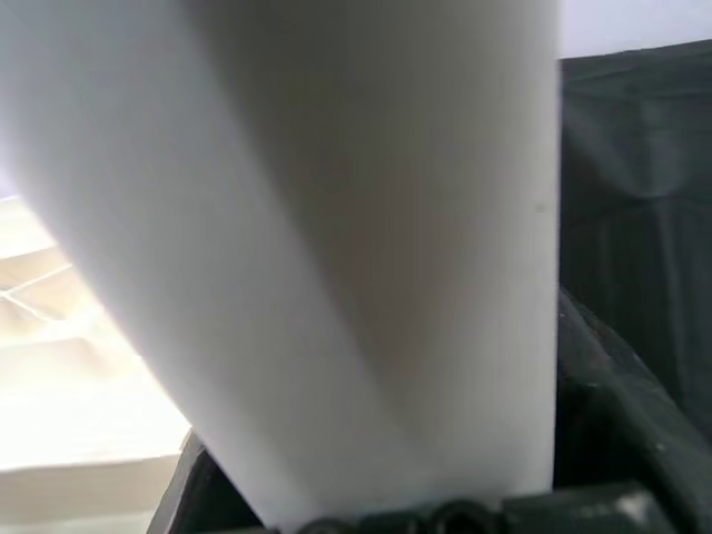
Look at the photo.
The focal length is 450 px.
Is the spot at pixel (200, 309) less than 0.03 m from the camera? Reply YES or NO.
NO

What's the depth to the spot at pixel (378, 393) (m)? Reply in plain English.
Roughly 0.060 m.

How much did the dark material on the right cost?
I can't tell from the photo.

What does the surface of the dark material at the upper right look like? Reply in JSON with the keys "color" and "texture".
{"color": "dark grey", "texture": "creased"}

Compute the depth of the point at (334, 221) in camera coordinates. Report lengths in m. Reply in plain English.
About 0.050 m from the camera.

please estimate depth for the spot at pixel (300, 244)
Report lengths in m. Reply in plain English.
0.051 m, roughly.

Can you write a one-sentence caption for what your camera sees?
A large, pale grey, smooth-looking object fills the middle of the view, with dark material to the right and a bright area to the left.

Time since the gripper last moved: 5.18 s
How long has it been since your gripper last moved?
It has been 5.18 s since my gripper last moved.

